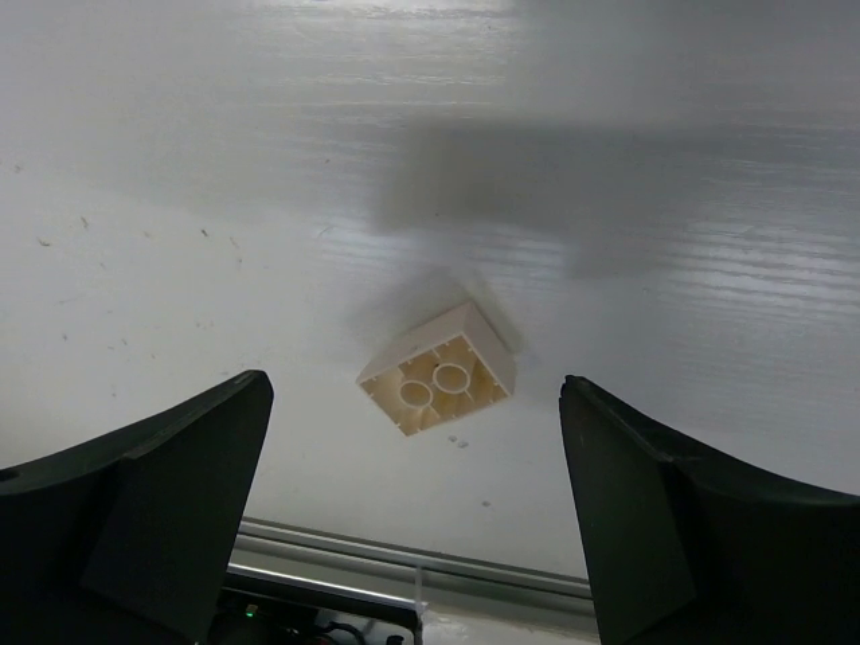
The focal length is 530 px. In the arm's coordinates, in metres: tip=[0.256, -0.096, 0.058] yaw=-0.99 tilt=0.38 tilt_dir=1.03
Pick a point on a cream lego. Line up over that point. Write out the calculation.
Cream lego: at (437, 370)
Going straight down, the gripper lands at: (433, 316)
Error right in the image ≈ 0.004 m
Error up in the image ≈ -0.014 m
Image right, in the arm's axes = (cos(yaw), sin(yaw)) = (cos(-0.99), sin(-0.99)) = (0.549, -0.836)
Image up, in the arm's axes = (-sin(yaw), cos(yaw)) = (0.836, 0.549)
Move = error right * image right + error up * image up = 0.004 * (0.549, -0.836) + (-0.014) * (0.836, 0.549) = (-0.010, -0.011) m
New position = tip + move = (0.256, -0.096) + (-0.010, -0.011) = (0.246, -0.107) m
Length of the move = sqrt((-0.010)^2 + (-0.011)^2) = 0.015 m
Lined up before moving (within 0.02 m)? 0.015 < 0.02, so yes
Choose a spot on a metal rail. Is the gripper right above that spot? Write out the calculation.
Metal rail: at (403, 565)
Going straight down, the gripper lands at: (433, 316)
Error right in the image ≈ -0.018 m
Error up in the image ≈ -0.170 m
Image right, in the arm's axes = (cos(yaw), sin(yaw)) = (cos(-0.99), sin(-0.99)) = (0.549, -0.836)
Image up, in the arm's axes = (-sin(yaw), cos(yaw)) = (0.836, 0.549)
Move = error right * image right + error up * image up = -0.018 * (0.549, -0.836) + (-0.170) * (0.836, 0.549) = (-0.152, -0.078) m
New position = tip + move = (0.256, -0.096) + (-0.152, -0.078) = (0.104, -0.174) m
Length of the move = sqrt((-0.152)^2 + (-0.078)^2) = 0.171 m
Lined up (within 0.02 m)? 0.171 >= 0.02, so no
